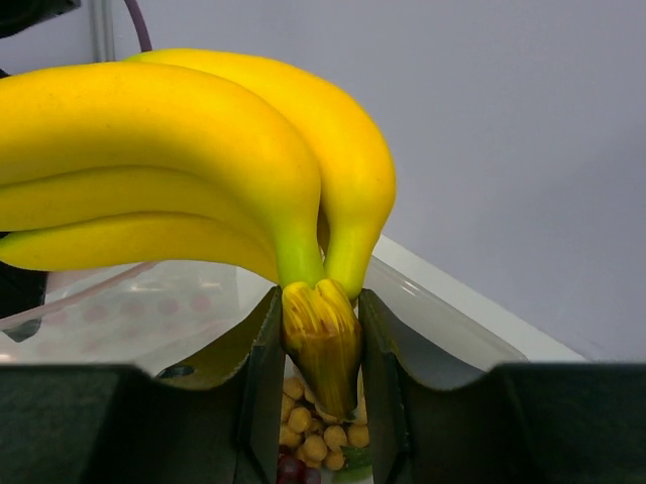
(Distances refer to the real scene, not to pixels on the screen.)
How far are the spot at 208,252 and the spot at 302,212 from each other?
6.5 cm.
Depth of the spot at 302,212 from the viewer?
12.7 cm.
Does the spot at 58,389 sit beyond the 1.7 cm mark from the camera? Yes or no?
Yes.
In terms of depth, which comes first from the camera: the spot at 319,330 or the spot at 528,110?
The spot at 319,330.
The spot at 513,298 or the spot at 208,252: which one is farther away from the camera?
The spot at 513,298.
So how far is the spot at 58,389 from the spot at 513,298?
72.5 cm.
Distance of the spot at 568,136 from the lens?
51.2 cm.
